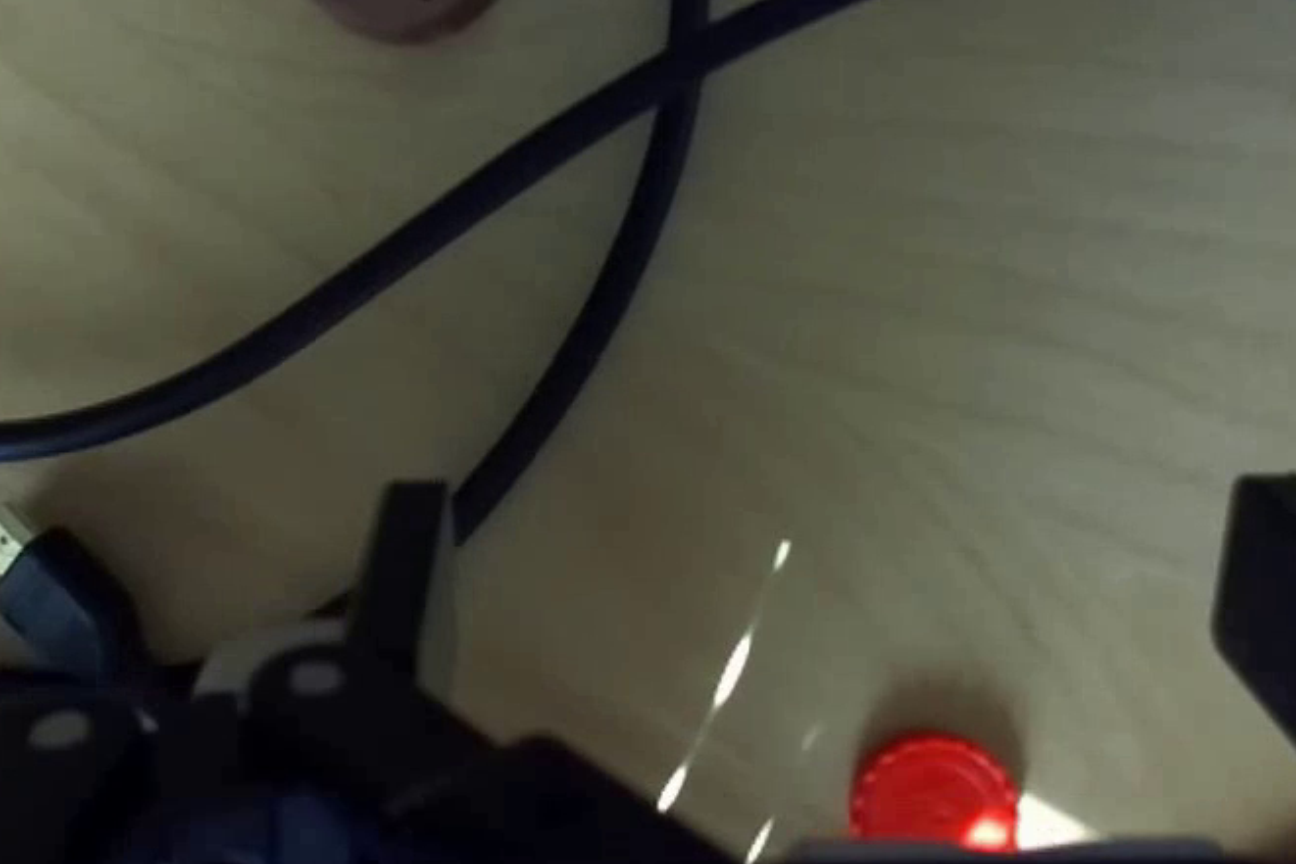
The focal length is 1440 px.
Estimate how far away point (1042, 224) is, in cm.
26.4
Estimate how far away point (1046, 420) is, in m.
0.266
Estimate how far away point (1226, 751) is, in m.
0.267
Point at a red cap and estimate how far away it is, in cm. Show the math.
Pixel: (936, 796)
Edges: (855, 782), (1015, 798)
Size in the image = √((1015 - 855)² + (798 - 782)²) = 161 px
Actual size ≈ 2.9 cm
Distance = focal length × actual size / size in the image = 1440 × 2.9 / 161 = 25.9 cm
